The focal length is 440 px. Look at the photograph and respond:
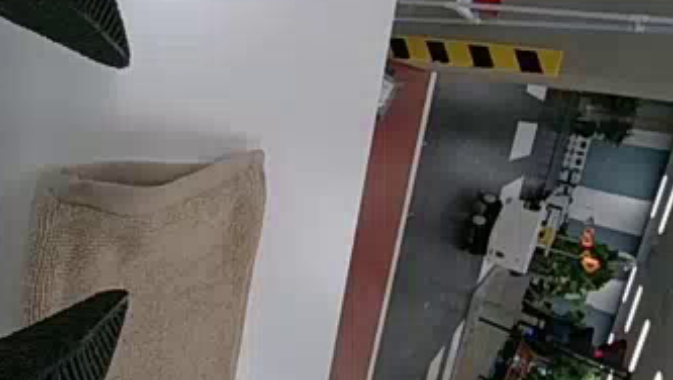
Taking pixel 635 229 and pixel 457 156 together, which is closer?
pixel 457 156

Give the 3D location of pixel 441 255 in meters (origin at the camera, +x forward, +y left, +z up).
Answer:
(4.414, -1.022, -0.644)

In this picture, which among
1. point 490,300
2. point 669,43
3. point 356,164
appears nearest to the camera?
point 356,164

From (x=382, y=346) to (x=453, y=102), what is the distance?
204.7 centimetres

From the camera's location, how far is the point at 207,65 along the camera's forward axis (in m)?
0.264

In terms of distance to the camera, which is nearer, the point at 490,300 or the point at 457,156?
the point at 457,156

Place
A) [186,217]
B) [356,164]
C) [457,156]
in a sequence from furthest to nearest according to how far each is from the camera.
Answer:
[457,156] → [356,164] → [186,217]

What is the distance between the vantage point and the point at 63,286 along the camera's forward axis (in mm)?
203

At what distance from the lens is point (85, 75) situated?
0.203 m

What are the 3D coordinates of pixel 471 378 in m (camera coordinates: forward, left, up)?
(8.154, -2.420, -3.407)

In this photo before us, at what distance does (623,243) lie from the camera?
1260.9cm

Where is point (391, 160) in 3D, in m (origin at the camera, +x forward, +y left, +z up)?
(2.748, -0.331, 0.183)

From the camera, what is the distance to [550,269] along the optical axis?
8.081 metres

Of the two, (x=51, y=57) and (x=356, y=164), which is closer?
(x=51, y=57)

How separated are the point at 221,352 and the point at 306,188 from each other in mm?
153

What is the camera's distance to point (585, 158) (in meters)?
12.998

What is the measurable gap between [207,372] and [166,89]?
211 mm

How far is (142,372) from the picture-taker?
0.270 metres

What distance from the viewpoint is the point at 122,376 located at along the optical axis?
0.258 m

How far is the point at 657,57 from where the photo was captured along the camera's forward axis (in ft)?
5.217

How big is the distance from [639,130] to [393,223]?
12261 millimetres

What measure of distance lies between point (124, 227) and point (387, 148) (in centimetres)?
250.1

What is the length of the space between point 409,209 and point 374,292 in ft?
2.156
